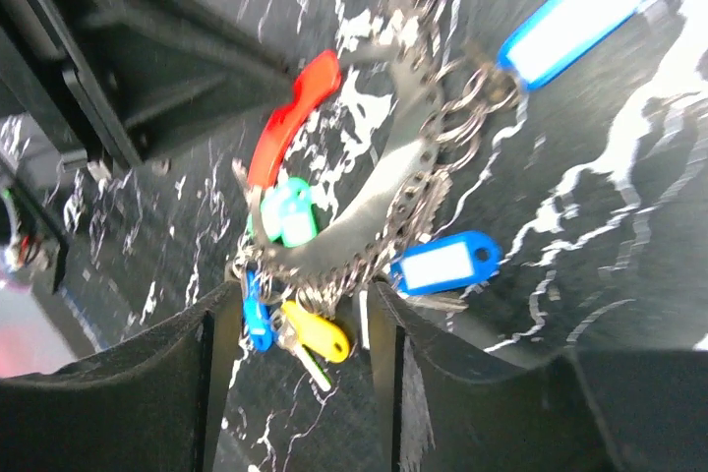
If a tool must reach the yellow-tagged key seen at (322,336) from the side facing the blue tag seen at (452,263), is that right or left, from the camera's view? right
If the yellow-tagged key seen at (322,336) slides left in the image, does the sideways gap between it and the blue tag seen at (452,263) get smaller? no
